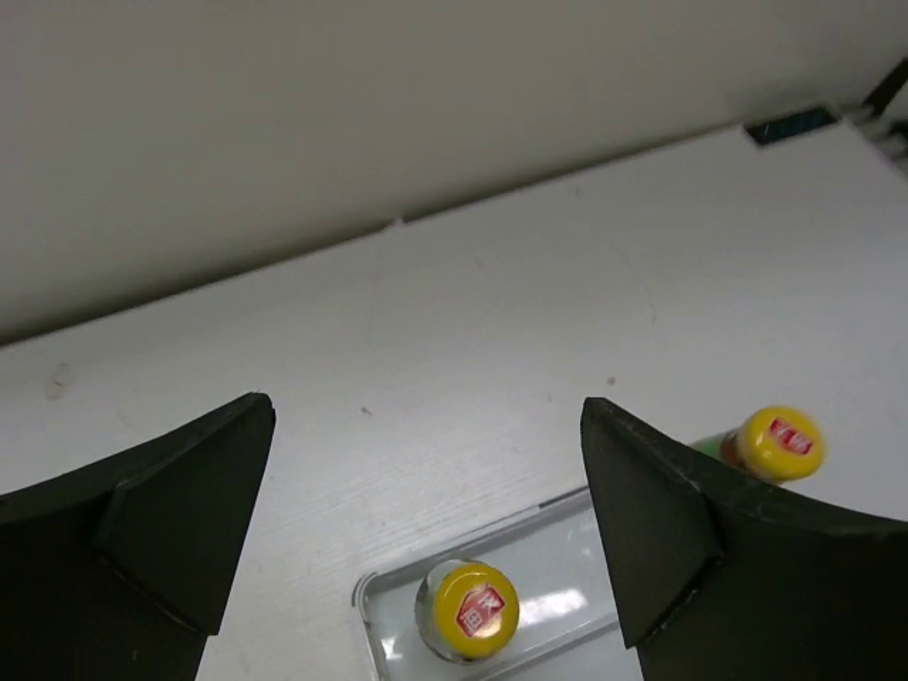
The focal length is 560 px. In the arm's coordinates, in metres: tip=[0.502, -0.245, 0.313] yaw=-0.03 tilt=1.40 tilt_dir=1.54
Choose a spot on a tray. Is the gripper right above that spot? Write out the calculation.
Tray: pixel (546, 546)
Where the gripper would land: (428, 559)
Error right in the picture ≈ 0.085 m
Error up in the picture ≈ 0.014 m
Picture right, in the arm's axes = (cos(yaw), sin(yaw)) = (cos(-0.03), sin(-0.03)) = (1.000, -0.030)
Picture up, in the arm's axes = (-sin(yaw), cos(yaw)) = (0.030, 1.000)
Move = error right · picture right + error up · picture up = 0.085 · (1.000, -0.030) + 0.014 · (0.030, 1.000) = (0.085, 0.011) m
Goal = tip + move = (0.502, -0.245) + (0.085, 0.011) = (0.587, -0.234) m
Distance to move = √(0.085² + 0.011²) = 0.086 m
Lined up (within 0.02 m)? 0.086 ≥ 0.02, so no
